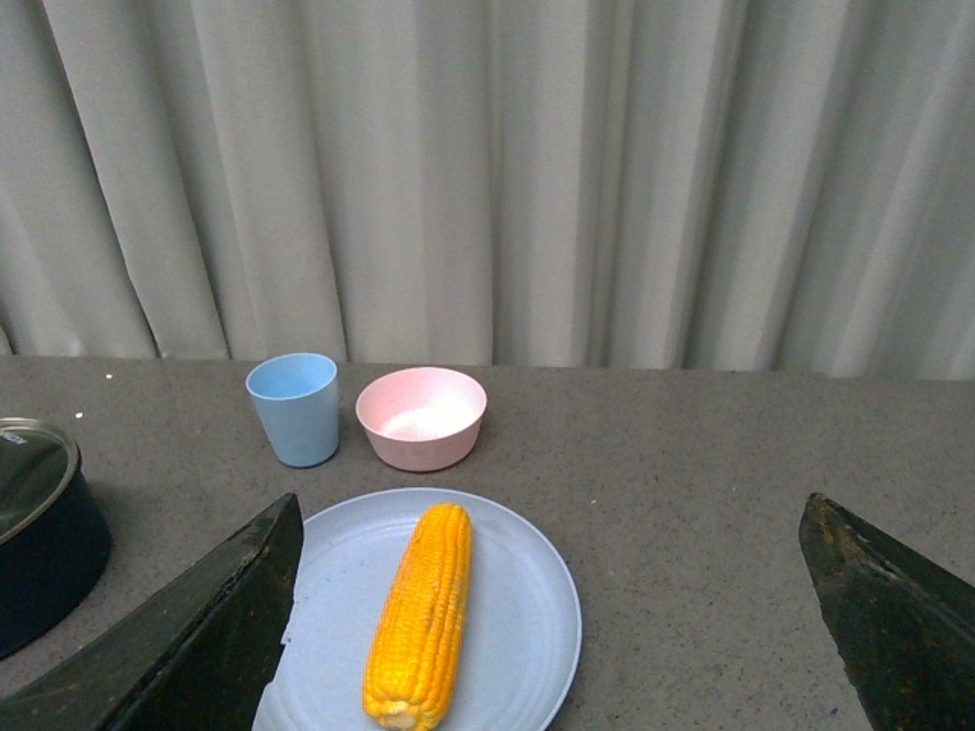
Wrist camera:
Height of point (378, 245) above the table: 0.15 meters.
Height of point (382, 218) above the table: 0.18 meters.
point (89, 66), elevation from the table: 0.32 meters.
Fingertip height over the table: 0.28 meters.
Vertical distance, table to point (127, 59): 0.33 meters.
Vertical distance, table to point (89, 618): 0.00 meters.
